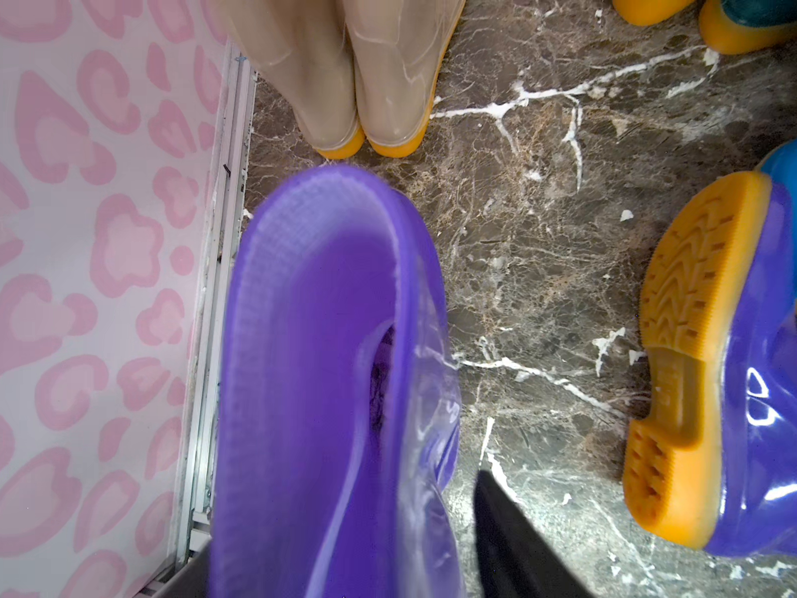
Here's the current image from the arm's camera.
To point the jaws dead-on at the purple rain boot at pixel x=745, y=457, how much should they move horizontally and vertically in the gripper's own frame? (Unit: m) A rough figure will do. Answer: right: 0.23, down: 0.09
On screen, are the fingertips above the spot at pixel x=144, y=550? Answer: yes
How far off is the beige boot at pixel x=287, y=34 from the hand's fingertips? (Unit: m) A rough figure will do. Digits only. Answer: 0.21
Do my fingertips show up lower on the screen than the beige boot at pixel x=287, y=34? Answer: yes
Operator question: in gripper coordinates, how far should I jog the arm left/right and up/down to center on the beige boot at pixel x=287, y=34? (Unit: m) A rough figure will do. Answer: left: 0.05, up: 0.13
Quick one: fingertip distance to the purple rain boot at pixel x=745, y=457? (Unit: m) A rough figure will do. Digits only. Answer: 0.26
